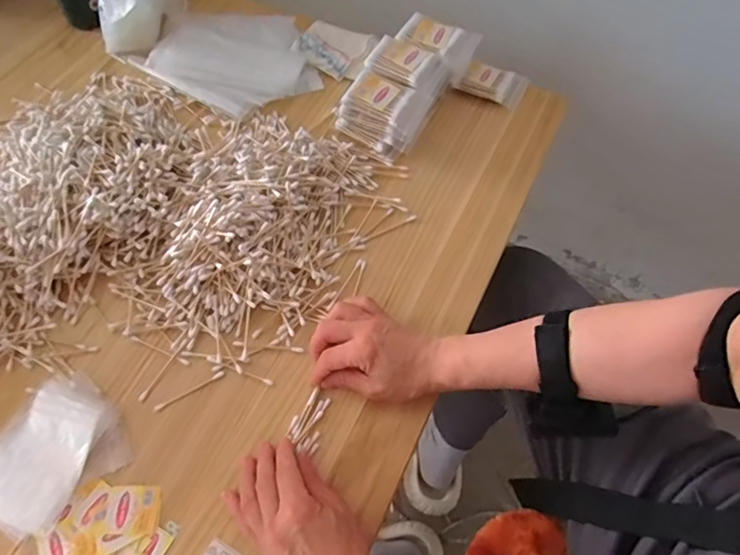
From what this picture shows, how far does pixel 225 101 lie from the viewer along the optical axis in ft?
1.979

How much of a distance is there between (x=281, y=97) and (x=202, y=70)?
0.344 feet

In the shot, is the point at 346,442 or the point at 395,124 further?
the point at 395,124

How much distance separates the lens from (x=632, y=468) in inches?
16.95

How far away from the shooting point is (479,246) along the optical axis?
534 mm

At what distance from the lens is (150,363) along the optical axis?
18.55 inches

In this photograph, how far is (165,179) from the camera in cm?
53.5

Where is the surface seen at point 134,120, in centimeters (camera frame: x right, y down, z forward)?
(-27.2, -18.1, 56.3)

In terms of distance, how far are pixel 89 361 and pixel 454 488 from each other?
1.913ft

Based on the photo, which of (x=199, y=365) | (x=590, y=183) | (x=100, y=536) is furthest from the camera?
(x=590, y=183)

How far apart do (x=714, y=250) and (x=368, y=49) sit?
0.576m

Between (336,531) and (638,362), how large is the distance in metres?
0.247

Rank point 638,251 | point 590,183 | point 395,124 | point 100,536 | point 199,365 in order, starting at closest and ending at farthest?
point 100,536
point 199,365
point 395,124
point 590,183
point 638,251

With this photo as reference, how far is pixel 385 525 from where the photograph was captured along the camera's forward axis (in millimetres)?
801

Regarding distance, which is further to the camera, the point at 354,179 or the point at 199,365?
the point at 354,179

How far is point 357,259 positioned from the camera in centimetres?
52.9

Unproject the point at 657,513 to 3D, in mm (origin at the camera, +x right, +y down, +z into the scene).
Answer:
(213, 176, 382)

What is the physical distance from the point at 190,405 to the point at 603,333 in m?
0.353

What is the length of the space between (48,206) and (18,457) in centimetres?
23.5

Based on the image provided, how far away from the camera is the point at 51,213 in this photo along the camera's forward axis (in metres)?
0.483

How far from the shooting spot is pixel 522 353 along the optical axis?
0.396 m

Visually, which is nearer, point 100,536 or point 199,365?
point 100,536

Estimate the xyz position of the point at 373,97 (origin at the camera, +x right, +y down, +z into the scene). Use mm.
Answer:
(3, -196, 544)
